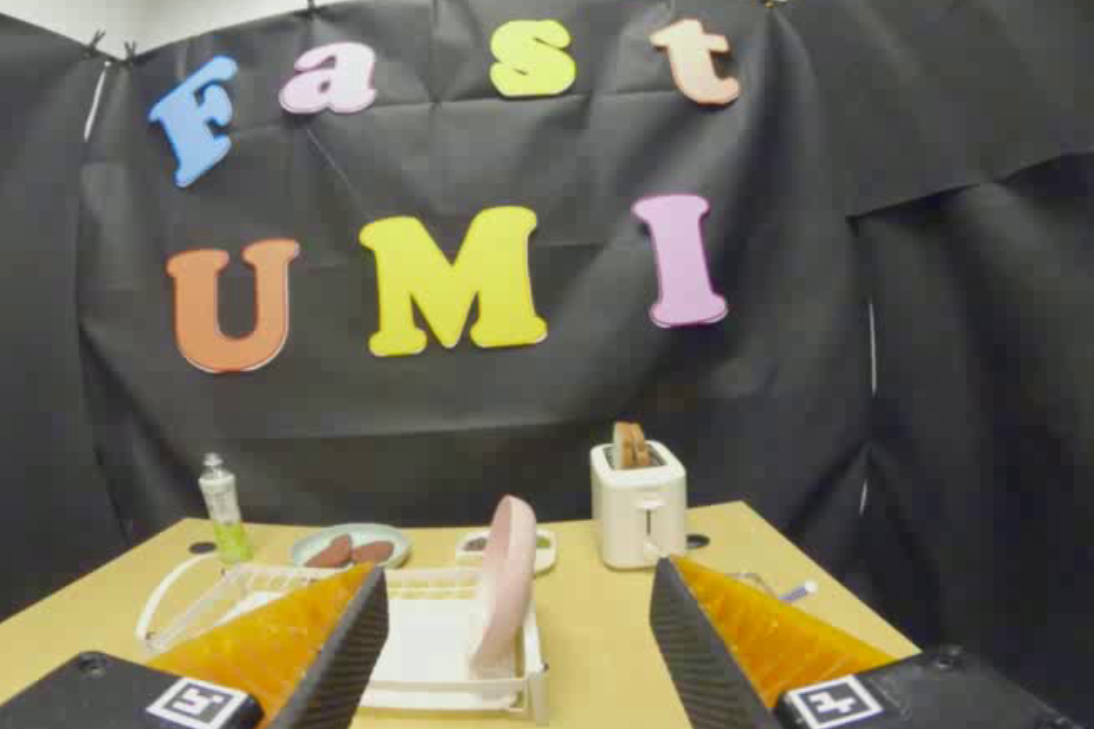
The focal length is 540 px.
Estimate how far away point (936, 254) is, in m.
0.762
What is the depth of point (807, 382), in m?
0.991
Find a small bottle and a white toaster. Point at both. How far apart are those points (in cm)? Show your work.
Small bottle: pixel (220, 509), depth: about 71.2 cm
White toaster: pixel (637, 504), depth: about 67.6 cm
Difference across the image: about 61.9 cm
Depth difference = 71.2 - 67.6 = 3.6 cm
Distance = sqrt(difference across the image^2 + depth difference^2) = sqrt(61.9^2 + 3.6^2) = 62.0 cm
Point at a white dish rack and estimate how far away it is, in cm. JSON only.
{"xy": [439, 655], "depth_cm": 48.1}
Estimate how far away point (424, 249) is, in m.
0.980
